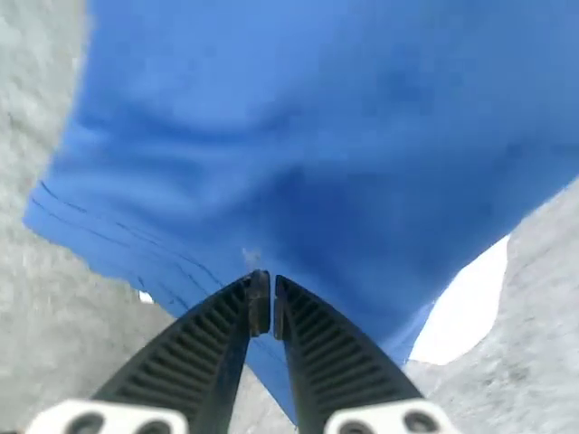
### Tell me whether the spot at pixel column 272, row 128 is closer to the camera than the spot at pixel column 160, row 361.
No.

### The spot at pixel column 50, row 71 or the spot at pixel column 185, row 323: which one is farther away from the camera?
spot at pixel column 50, row 71

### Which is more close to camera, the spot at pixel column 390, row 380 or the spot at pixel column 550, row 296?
spot at pixel column 390, row 380

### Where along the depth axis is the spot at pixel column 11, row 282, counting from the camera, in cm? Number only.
21.2

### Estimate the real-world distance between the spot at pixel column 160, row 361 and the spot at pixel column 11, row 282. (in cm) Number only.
17.0

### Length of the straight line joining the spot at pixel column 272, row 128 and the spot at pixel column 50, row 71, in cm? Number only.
10.3

